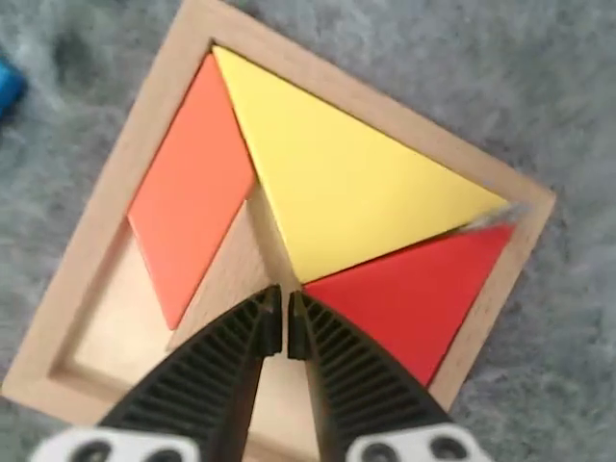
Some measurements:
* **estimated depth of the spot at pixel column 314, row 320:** 11.2 cm.
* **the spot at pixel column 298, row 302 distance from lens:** 11.7 cm.
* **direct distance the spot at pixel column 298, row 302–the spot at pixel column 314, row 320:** 0.7 cm.
